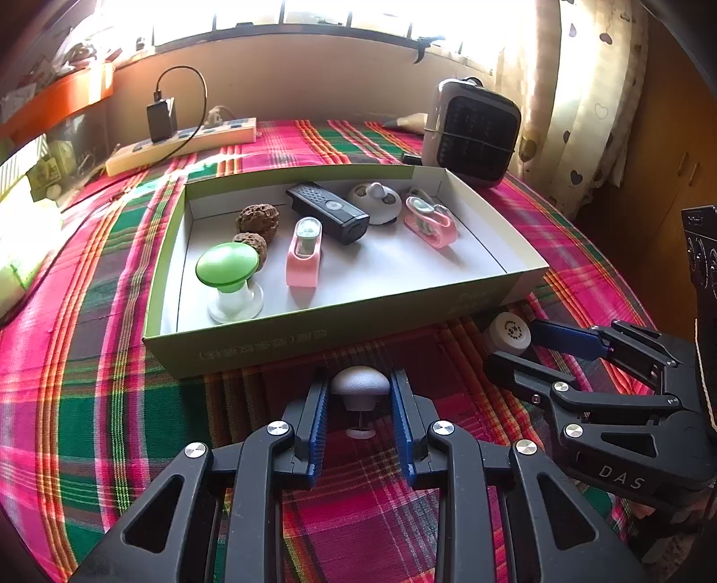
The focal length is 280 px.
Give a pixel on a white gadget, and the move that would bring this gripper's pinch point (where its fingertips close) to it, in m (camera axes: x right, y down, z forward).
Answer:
[375, 200], offset (0.014, -0.118, 0.077)

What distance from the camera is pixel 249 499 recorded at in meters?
0.050

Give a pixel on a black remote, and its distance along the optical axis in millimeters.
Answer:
(327,211), 180 millimeters

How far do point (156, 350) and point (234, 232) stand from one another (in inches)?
4.73

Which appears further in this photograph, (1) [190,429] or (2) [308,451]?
(1) [190,429]

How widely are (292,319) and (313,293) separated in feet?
0.180

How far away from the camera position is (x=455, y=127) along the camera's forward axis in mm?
255

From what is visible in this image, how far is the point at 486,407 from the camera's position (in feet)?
0.424

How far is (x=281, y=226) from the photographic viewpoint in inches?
7.80

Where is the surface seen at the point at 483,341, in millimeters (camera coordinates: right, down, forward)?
(77, 22, 157)

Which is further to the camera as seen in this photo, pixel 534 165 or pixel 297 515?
pixel 534 165

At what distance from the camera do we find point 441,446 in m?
0.072

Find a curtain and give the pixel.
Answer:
(583,90)

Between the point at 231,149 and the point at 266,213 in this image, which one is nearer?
the point at 266,213

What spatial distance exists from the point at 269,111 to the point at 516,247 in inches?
21.20

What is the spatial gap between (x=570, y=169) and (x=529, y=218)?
638 millimetres

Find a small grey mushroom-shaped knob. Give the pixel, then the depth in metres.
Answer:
(360, 381), 0.107 metres

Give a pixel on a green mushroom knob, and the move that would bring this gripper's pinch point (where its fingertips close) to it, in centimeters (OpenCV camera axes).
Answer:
(227, 269), offset (-6.2, -5.2, -1.0)

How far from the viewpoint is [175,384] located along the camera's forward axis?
11.3 centimetres

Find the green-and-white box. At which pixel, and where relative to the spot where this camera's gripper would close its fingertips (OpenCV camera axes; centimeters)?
(314, 334), offset (-1.9, -2.2, -0.9)

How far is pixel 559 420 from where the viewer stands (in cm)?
8.2

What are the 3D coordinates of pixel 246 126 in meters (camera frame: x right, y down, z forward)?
(-0.162, -0.257, 0.314)

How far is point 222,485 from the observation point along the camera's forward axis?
6.3cm
